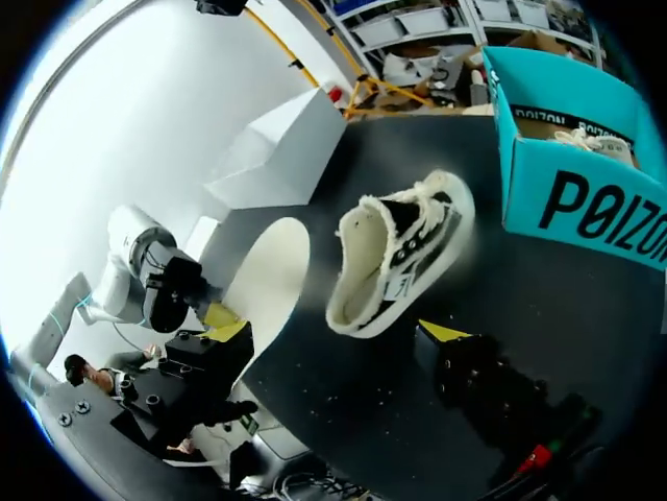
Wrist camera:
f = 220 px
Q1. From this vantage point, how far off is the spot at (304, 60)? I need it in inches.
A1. 64.3 in.

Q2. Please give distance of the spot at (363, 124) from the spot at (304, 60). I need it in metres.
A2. 1.988 m.

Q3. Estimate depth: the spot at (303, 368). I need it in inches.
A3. 11.9 in.

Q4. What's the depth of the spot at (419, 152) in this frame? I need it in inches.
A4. 14.7 in.

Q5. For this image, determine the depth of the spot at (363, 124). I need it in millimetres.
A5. 520 mm.

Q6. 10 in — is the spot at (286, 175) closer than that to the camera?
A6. Nope.

